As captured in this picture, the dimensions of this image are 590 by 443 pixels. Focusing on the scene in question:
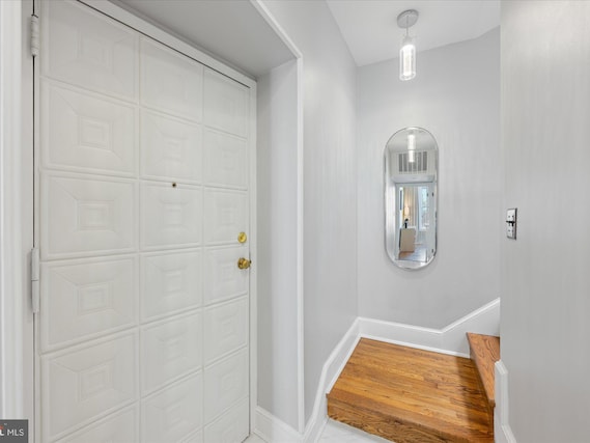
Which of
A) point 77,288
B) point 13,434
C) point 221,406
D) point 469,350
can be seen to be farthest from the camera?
point 469,350

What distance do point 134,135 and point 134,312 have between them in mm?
656

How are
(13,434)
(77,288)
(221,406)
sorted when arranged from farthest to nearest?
(221,406) > (77,288) > (13,434)

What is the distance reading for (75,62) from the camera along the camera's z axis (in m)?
0.84

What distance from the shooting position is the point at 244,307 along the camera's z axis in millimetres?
1495

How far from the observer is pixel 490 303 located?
2204mm

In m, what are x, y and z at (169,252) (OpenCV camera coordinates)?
(-0.52, 0.13, 1.11)

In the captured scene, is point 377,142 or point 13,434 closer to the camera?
point 13,434

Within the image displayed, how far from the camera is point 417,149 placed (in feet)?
7.97

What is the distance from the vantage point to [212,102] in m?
1.30

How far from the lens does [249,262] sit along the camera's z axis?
1497 mm

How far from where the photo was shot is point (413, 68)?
185 centimetres

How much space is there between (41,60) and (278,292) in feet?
4.23

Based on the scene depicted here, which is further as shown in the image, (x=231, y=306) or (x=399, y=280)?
(x=399, y=280)

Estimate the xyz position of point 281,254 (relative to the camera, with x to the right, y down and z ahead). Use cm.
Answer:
(-8, 18, 148)

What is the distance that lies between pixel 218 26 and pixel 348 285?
2023 mm

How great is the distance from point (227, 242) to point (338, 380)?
1288mm

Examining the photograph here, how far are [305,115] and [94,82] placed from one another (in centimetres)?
93

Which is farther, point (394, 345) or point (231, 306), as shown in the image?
point (394, 345)

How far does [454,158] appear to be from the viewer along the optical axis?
2.32 m

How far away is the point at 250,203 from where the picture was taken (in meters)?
1.53

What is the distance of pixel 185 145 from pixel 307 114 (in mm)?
687

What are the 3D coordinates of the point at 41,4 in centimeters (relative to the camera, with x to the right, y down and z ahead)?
(-73, -63, 77)
